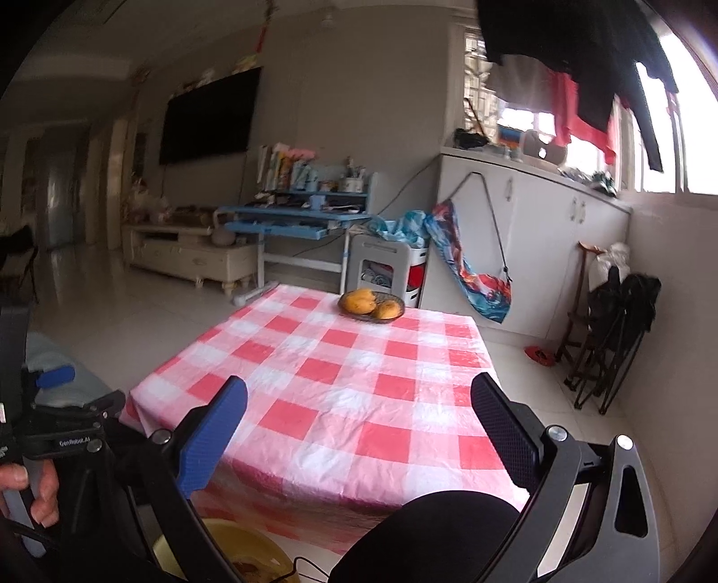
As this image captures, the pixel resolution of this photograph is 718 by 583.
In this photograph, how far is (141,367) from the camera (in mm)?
886

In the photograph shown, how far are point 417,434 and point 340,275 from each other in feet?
4.718

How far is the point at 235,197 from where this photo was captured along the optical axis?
186.0 centimetres

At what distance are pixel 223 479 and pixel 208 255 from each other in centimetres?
168.8

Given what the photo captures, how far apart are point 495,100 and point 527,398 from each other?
6.209ft

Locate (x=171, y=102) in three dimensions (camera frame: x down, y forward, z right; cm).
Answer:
(-191.2, 167.1, -178.7)

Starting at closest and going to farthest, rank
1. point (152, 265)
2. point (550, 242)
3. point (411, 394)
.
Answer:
point (411, 394), point (550, 242), point (152, 265)

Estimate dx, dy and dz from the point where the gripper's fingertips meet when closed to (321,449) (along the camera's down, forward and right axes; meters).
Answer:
(0.117, 0.128, -0.038)

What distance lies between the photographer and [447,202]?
1290 millimetres

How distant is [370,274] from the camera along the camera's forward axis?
1517 mm

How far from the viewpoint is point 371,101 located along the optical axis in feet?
4.588

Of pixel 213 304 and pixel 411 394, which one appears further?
pixel 213 304

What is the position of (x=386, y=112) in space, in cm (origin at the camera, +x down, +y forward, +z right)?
(-116.3, 140.4, 17.3)

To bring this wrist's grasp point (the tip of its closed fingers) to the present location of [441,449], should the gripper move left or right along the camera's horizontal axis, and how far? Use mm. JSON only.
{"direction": "right", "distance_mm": 92}

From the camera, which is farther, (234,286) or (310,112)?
(234,286)

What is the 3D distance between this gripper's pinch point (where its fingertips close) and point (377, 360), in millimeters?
315

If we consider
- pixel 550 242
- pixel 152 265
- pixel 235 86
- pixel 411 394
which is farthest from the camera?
pixel 152 265

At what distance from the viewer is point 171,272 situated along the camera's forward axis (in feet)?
5.878

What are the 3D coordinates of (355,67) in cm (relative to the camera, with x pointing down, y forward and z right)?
(-154.2, 133.1, -1.7)

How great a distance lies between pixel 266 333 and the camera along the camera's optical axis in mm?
467

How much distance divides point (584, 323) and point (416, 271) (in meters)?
0.977

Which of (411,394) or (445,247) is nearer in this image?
(411,394)

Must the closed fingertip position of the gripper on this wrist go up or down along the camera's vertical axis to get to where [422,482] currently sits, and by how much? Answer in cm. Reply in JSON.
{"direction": "down", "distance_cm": 13.8}

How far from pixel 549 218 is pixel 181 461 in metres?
1.609

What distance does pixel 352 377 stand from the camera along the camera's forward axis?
38.5cm

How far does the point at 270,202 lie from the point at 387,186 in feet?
2.401

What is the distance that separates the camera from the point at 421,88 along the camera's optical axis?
1295mm
